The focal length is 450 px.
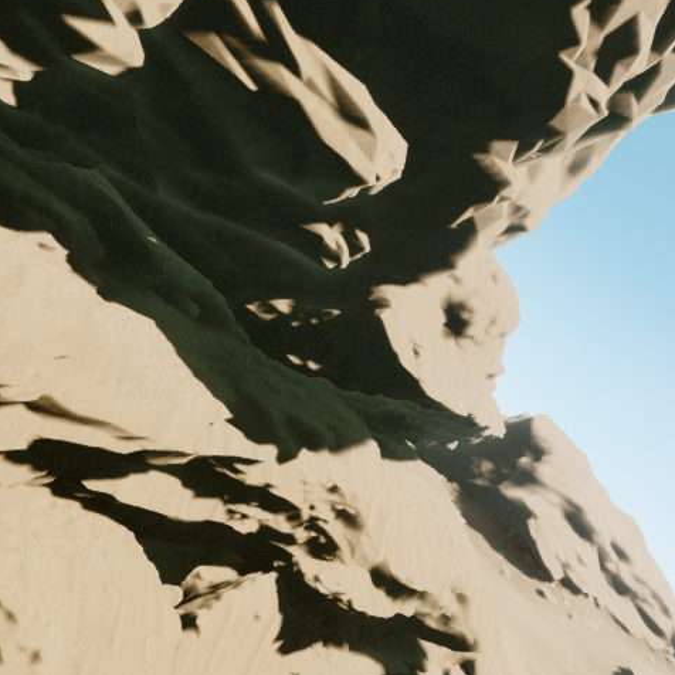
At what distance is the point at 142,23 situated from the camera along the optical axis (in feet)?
37.3

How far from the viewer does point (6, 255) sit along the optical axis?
12325 millimetres

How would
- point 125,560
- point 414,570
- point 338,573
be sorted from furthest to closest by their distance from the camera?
1. point 414,570
2. point 338,573
3. point 125,560

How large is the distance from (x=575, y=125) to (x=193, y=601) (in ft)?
73.9

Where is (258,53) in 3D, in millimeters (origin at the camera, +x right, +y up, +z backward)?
(-1936, 7284, -12490)

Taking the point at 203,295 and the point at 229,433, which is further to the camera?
the point at 203,295

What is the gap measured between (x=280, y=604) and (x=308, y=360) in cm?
973

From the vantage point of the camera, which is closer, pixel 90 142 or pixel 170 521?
pixel 90 142

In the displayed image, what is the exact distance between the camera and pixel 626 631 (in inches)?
2164

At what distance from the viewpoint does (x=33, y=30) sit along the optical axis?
36.0ft

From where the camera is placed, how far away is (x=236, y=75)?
12.3 metres

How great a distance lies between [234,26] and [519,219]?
93.7ft

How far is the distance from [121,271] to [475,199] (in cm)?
1500

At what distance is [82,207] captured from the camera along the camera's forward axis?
19.3 metres

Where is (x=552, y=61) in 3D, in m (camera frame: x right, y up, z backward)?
(7.39, 9.36, -15.42)

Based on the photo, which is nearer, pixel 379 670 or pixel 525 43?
pixel 525 43

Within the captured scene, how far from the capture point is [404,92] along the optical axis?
16.0 m

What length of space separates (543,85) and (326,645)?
25196 millimetres

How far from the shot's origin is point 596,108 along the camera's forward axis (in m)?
16.9

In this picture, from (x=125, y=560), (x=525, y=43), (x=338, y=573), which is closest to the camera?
(x=125, y=560)

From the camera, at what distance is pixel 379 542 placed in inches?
812

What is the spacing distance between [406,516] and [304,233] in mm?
15501

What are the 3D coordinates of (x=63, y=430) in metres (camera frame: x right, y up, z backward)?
(-6.79, -2.38, -12.02)
